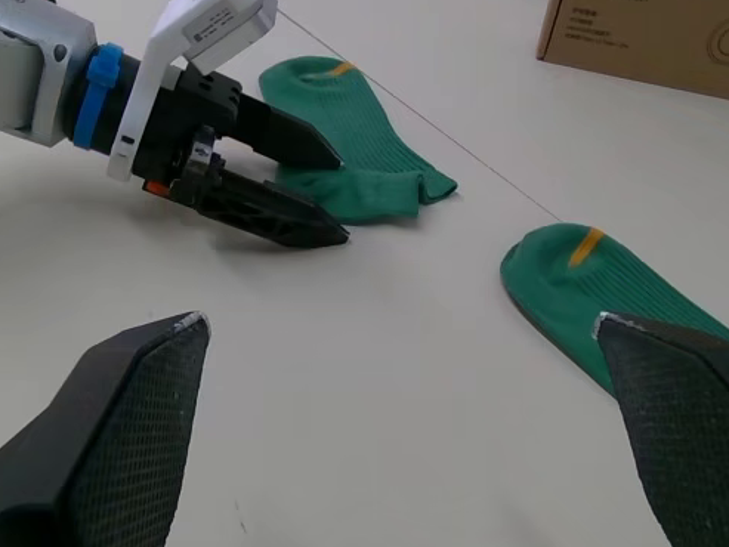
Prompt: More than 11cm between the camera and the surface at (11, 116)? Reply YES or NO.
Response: YES

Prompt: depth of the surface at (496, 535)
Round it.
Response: 19cm

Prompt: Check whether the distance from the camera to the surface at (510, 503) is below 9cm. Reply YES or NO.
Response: NO

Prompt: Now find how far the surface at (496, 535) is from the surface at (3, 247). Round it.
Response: 24cm

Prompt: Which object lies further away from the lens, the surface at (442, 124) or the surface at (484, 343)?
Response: the surface at (442, 124)

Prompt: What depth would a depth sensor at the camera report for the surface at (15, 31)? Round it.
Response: 24cm

